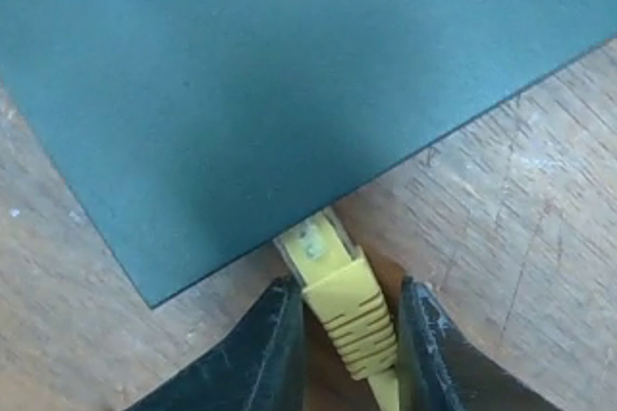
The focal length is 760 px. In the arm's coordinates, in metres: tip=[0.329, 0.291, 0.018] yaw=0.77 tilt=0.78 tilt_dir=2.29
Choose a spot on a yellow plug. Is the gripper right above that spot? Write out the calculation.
Yellow plug: pixel (332, 269)
Where the gripper would land: (351, 296)
Error right in the image ≈ -0.004 m
Error up in the image ≈ 0.008 m
Image right, in the arm's axes = (cos(yaw), sin(yaw)) = (cos(0.77), sin(0.77)) = (0.718, 0.696)
Image up, in the arm's axes = (-sin(yaw), cos(yaw)) = (-0.696, 0.718)
Move = error right * image right + error up * image up = -0.004 * (0.718, 0.696) + 0.008 * (-0.696, 0.718) = (-0.008, 0.003) m
Target = tip + move = (0.329, 0.291) + (-0.008, 0.003) = (0.321, 0.294) m
Distance to move = sqrt((-0.008)^2 + 0.003^2) = 0.009 m
Lined up (within 0.02 m)? 0.009 < 0.02, so yes
